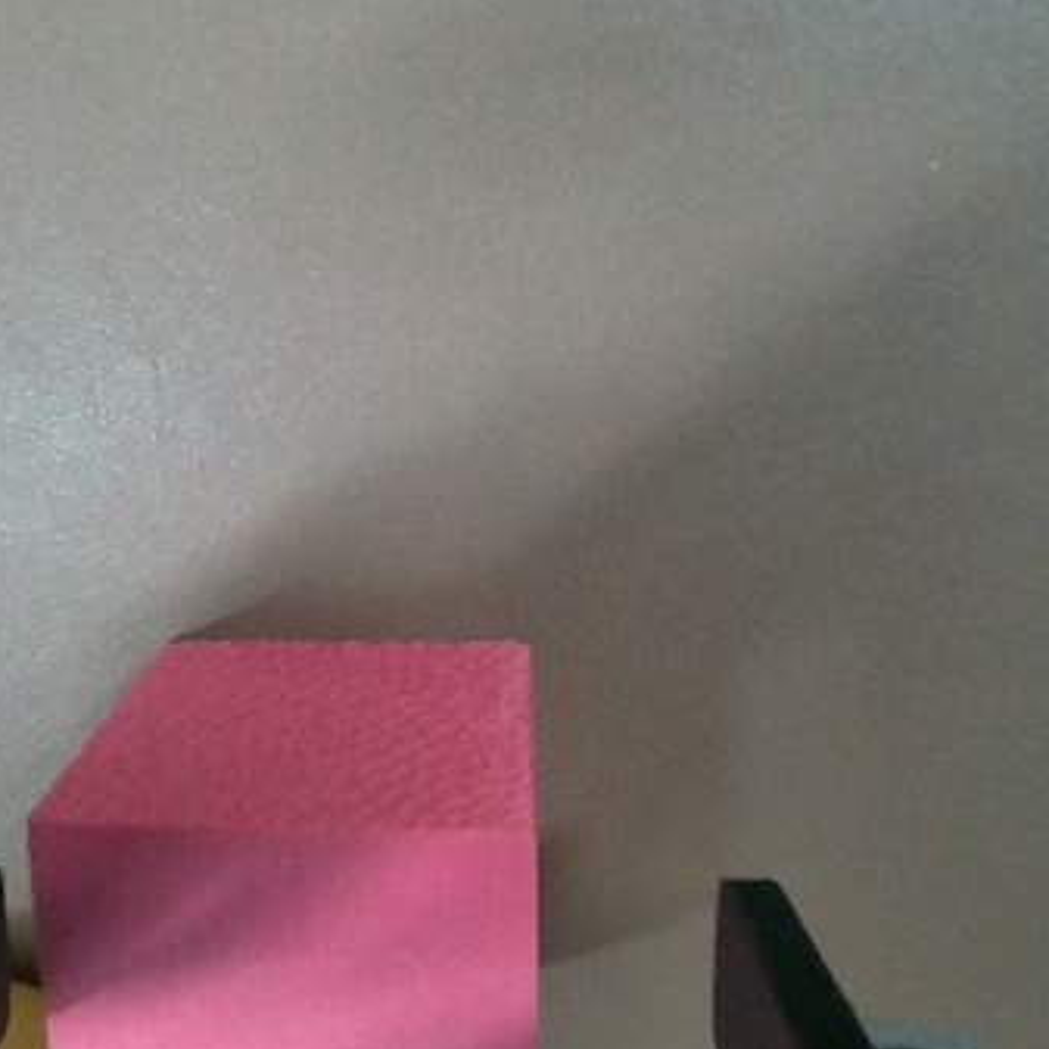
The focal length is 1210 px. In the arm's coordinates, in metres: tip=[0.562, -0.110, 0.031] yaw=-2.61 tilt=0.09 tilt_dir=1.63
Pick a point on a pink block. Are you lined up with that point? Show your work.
Pink block: pixel (287, 882)
Going straight down, the gripper lands at: (363, 939)
Gap right in the image ≈ -0.006 m
Gap up in the image ≈ 0.021 m
Image right, in the arm's axes = (cos(yaw), sin(yaw)) = (cos(-2.61), sin(-2.61)) = (-0.862, -0.507)
Image up, in the arm's axes = (-sin(yaw), cos(yaw)) = (0.507, -0.862)
Move = gap right · image right + gap up · image up = -0.006 · (-0.862, -0.507) + 0.021 · (0.507, -0.862) = (0.016, -0.015) m
Goal = tip + move = (0.562, -0.110) + (0.016, -0.015) = (0.578, -0.125) m
Distance to move = √(0.016² + (-0.015)²) = 0.022 m
Lined up (within 0.02 m)? 0.022 ≥ 0.02, so no
